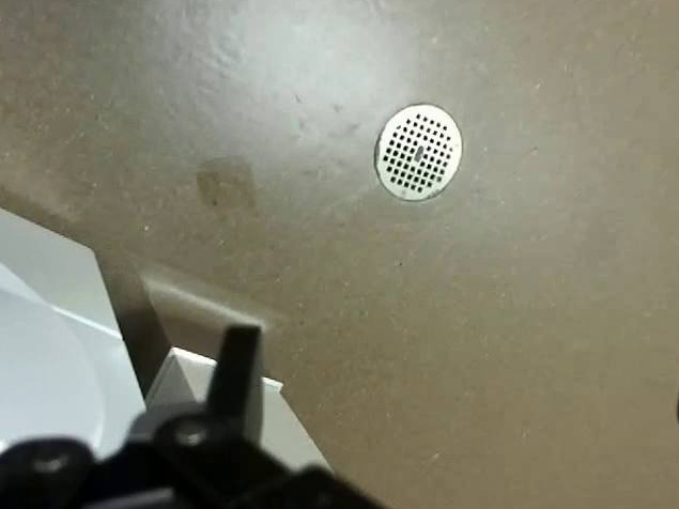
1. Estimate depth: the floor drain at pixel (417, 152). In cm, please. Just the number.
111.0
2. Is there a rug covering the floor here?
No, the floor is bare.
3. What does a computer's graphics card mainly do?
It processes and renders the images shown on the screen.
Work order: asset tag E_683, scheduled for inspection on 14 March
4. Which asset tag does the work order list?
E_683
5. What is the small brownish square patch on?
The brownish patch is on the floor.
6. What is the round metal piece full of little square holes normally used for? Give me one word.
Drainage
